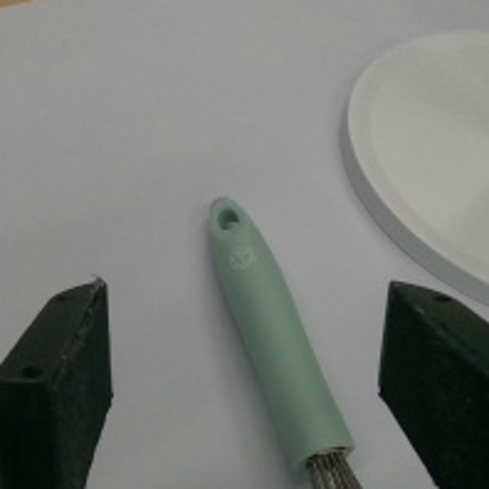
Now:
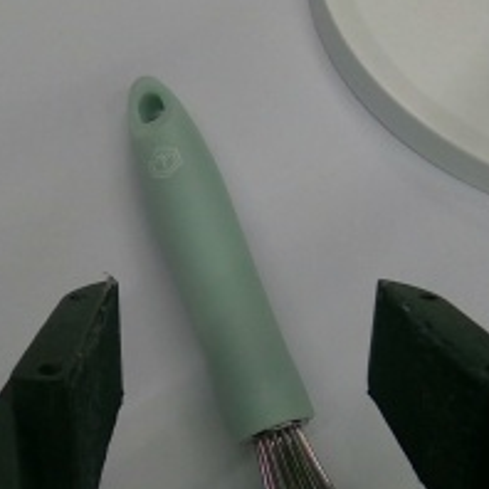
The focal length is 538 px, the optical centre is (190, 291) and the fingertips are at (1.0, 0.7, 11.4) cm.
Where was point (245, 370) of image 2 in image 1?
[300, 408]
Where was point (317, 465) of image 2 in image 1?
[357, 483]
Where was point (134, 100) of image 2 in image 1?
[214, 212]
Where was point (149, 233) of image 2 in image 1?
[219, 312]
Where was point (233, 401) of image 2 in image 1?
[287, 432]
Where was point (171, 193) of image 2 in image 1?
[247, 282]
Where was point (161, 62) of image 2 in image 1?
[232, 189]
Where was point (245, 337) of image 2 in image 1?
[300, 384]
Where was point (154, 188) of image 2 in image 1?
[232, 279]
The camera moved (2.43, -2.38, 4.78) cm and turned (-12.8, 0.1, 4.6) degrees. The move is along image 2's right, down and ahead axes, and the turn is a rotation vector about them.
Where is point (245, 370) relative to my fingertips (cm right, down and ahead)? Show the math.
Same point in image 1: (300, 408)
Lens distortion: small
Without the rotation = (300, 408) rotated by (12.8, -0.1, -4.6) degrees = (301, 277)
Shift in y = 277 - 370 = -93 px
Pixels from centre = 277 - 291 = -14 px
Depth = (focal length * move down - pixels from centre * move ahead) / shift = (538 * (-2.38) - (-14) * 4.78) / (-93) = (-1280.44 - (-66.92)) / (-93) = -1213.52 / (-93) = 13.0 cm
Right of the camera = (x - centre x) * depth / focal length = (245 - 190) * 13.0 / 538 = 1.3 cm
Down from the camera = (y - centre y) * depth / focal length = (370 - 291) * 13.0 / 538 = 1.9 cm
Offset = (right, down, depth) - fingertips = (1.3, 1.9, 13.0) - (1.0, 0.7, 11.4) = (0.3, 1.2, 1.6) cm
Is that point where the fingertips would close? maybe
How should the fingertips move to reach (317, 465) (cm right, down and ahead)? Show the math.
Same point in image 1: (357, 483)
Lens distortion: small
Without the rotation = (357, 483) rotated by (12.8, -0.1, -4.6) degrees = (357, 343)
Shift in y = 343 - 465 = -122 px
Pixels from centre = 343 - 291 = 52 px
Depth = (focal length * move down - pixels from centre * move ahead) / shift = (538 * (-2.38) - 52 * 4.78) / (-122) = (-1280.44 - 248.56) / (-122) = -1529 / (-122) = 12.5 cm
Right of the camera = (x - centre x) * depth / focal length = (317 - 190) * 12.5 / 538 = 3.0 cm
Down from the camera = (y - centre y) * depth / focal length = (465 - 291) * 12.5 / 538 = 4.0 cm
Offset = (right, down, depth) - fingertips = (3.0, 4.0, 12.5) - (1.0, 0.7, 11.4) = (2.0, 3.3, 1.1) cm
Is that point where the fingertips would close? no
